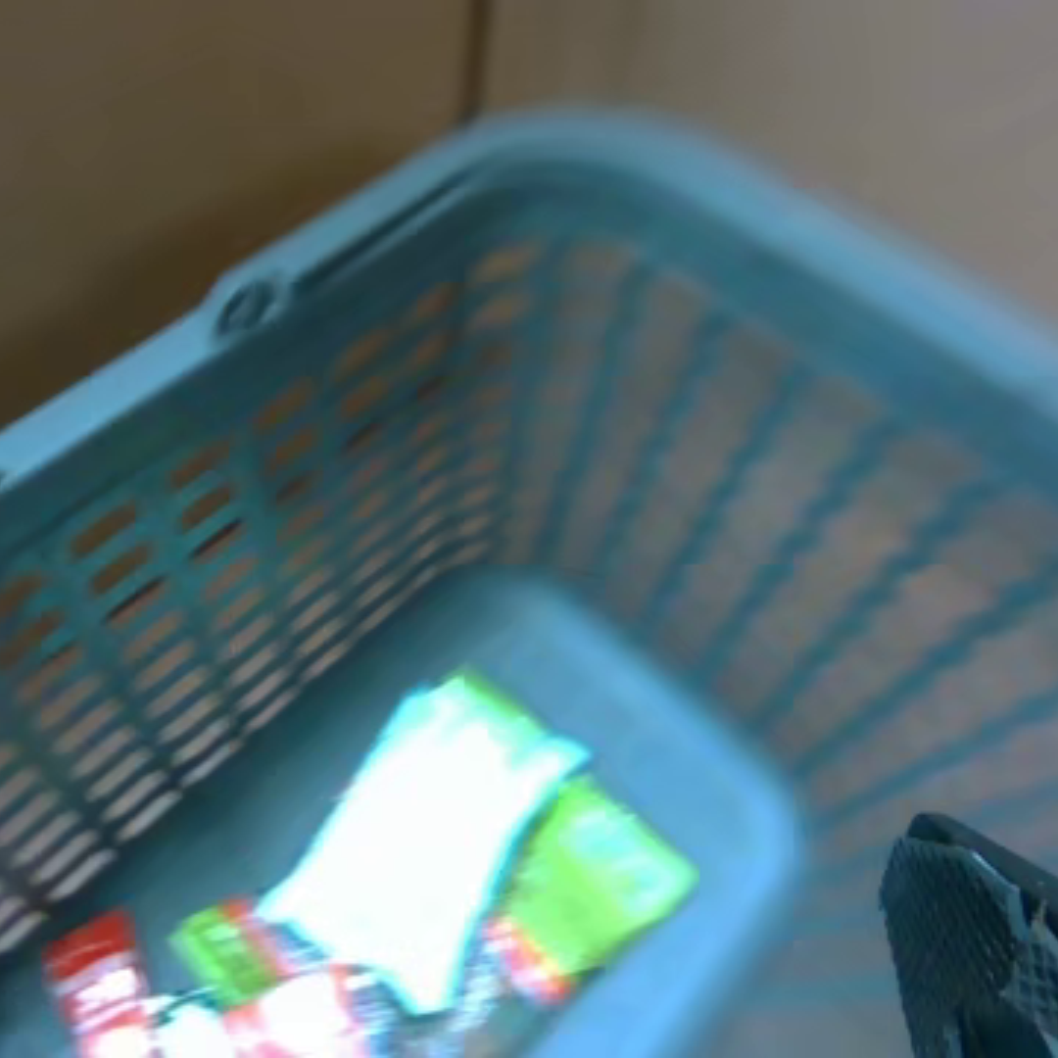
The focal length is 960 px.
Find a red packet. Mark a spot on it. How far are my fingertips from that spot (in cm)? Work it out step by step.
Where the fingertips would meet: at (410, 868), depth ≈ 9.5 cm
Red packet: at (95, 971), depth ≈ 40.5 cm
Ahead = object depth − fingertip depth = 40.5 − 9.5 = 31.0 cm
Right of the fingertips ≈ -13.7 cm
Down from the fingertips ≈ 15.4 cm
Distance = √(ahead² + right² + down²) = √(31.0² + (-13.7)² + 15.4²) = 37.2 cm
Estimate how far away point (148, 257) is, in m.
0.38
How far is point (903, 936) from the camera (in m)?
0.09
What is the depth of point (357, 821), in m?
0.45
